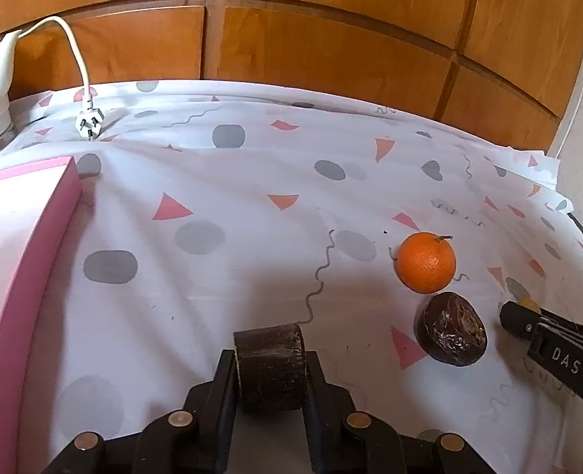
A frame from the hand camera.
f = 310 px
depth to the point at (x=119, y=30): 0.310 m
the point at (x=185, y=362) distance from viewpoint: 0.117 m
the point at (x=195, y=422) depth: 0.069 m
